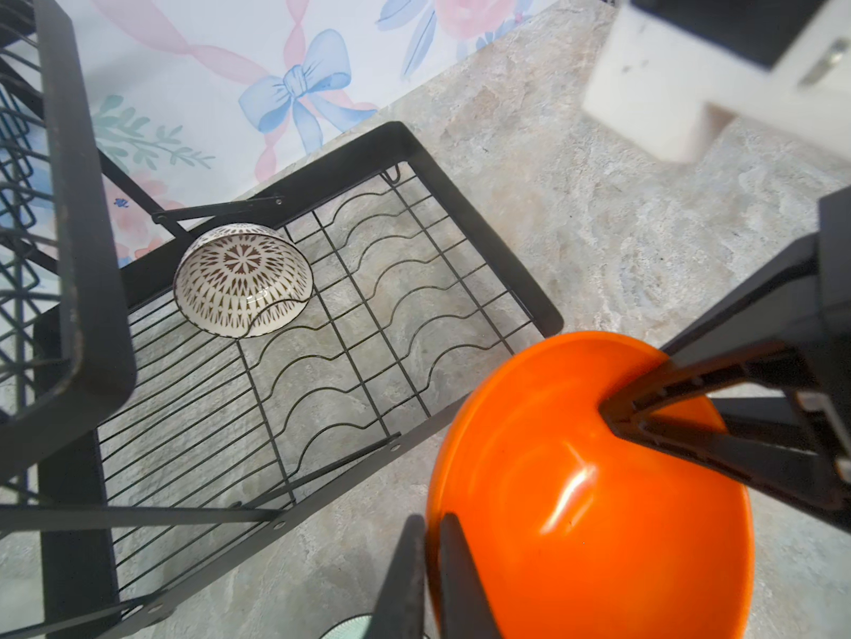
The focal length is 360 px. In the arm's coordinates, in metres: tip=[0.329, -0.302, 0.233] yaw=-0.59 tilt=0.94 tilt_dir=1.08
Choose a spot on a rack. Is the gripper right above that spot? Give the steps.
Rack: at (76, 553)
Where the gripper would land: (465, 525)
Gap right in the picture ≈ -0.294 m
Gap up in the picture ≈ -0.014 m
Picture right, in the arm's axes = (cos(yaw), sin(yaw)) = (cos(-0.59), sin(-0.59)) = (0.831, -0.556)
Picture up, in the arm's axes = (-sin(yaw), cos(yaw)) = (0.556, 0.831)
Move = gap right × picture right + gap up × picture up = -0.294 × (0.831, -0.556) + (-0.014) × (0.556, 0.831) = (-0.252, 0.152) m
Target = tip + move = (0.329, -0.302) + (-0.252, 0.152) = (0.077, -0.150) m
Distance to move = √((-0.252)² + 0.152²) = 0.294 m
Lined up (within 0.02 m)? 0.294 ≥ 0.02, so no
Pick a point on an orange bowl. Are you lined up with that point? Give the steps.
Orange bowl: at (592, 526)
Where the gripper would land: (465, 525)
Gap right in the picture ≈ 0.055 m
Gap up in the picture ≈ 0.001 m
Picture right, in the arm's axes = (cos(yaw), sin(yaw)) = (cos(-0.59), sin(-0.59)) = (0.831, -0.556)
Picture up, in the arm's axes = (-sin(yaw), cos(yaw)) = (0.556, 0.831)
Move = gap right × picture right + gap up × picture up = 0.055 × (0.831, -0.556) + 0.001 × (0.556, 0.831) = (0.046, -0.030) m
Target = tip + move = (0.329, -0.302) + (0.046, -0.030) = (0.375, -0.332) m
Distance to move = √(0.046² + (-0.030)²) = 0.055 m
Lined up (within 0.02 m)? 0.055 ≥ 0.02, so no
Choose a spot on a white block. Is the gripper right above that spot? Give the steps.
White block: at (664, 83)
Where the gripper would land: (465, 525)
Gap right in the picture ≈ 0.056 m
Gap up in the picture ≈ 0.077 m
Picture right, in the arm's axes = (cos(yaw), sin(yaw)) = (cos(-0.59), sin(-0.59)) = (0.831, -0.556)
Picture up, in the arm's axes = (-sin(yaw), cos(yaw)) = (0.556, 0.831)
Move = gap right × picture right + gap up × picture up = 0.056 × (0.831, -0.556) + 0.077 × (0.556, 0.831) = (0.089, 0.033) m
Target = tip + move = (0.329, -0.302) + (0.089, 0.033) = (0.418, -0.269) m
Distance to move = √(0.089² + 0.033²) = 0.095 m
Lined up (within 0.02 m)? 0.095 ≥ 0.02, so no
